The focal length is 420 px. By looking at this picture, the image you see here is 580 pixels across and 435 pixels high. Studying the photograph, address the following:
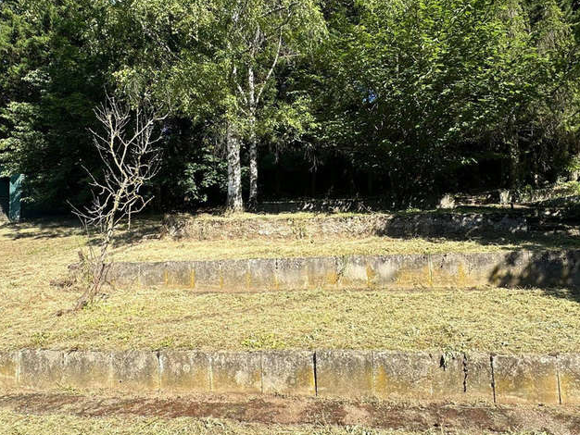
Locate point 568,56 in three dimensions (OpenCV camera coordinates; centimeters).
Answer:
(523, -304, 781)

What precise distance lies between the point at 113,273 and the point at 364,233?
15.2 feet

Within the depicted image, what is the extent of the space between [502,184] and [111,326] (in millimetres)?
14309

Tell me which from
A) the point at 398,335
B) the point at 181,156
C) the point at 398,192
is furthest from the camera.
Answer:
the point at 181,156

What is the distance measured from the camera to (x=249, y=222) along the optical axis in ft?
29.8

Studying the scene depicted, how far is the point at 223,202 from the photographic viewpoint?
50.5 ft

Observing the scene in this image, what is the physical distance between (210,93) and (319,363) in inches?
279

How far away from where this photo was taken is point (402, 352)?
316cm

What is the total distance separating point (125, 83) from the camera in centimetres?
942

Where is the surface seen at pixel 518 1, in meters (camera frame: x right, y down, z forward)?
(6.49, -6.17, 11.70)

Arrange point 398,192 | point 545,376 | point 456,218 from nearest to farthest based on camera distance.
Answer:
point 545,376
point 456,218
point 398,192

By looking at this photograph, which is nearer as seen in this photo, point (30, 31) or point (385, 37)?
point (385, 37)

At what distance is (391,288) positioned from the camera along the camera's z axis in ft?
18.2

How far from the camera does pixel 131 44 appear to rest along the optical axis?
35.1 feet

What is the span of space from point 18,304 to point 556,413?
589 cm

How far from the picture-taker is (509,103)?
979 cm

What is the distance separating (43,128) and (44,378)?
13.4 m

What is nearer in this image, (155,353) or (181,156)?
(155,353)

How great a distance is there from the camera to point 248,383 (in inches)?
131

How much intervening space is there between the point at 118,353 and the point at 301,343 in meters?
1.53

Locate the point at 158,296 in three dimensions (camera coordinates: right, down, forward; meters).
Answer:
(-1.74, 1.03, 5.58)

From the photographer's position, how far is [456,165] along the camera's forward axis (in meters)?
11.2

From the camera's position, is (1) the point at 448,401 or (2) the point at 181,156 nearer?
(1) the point at 448,401
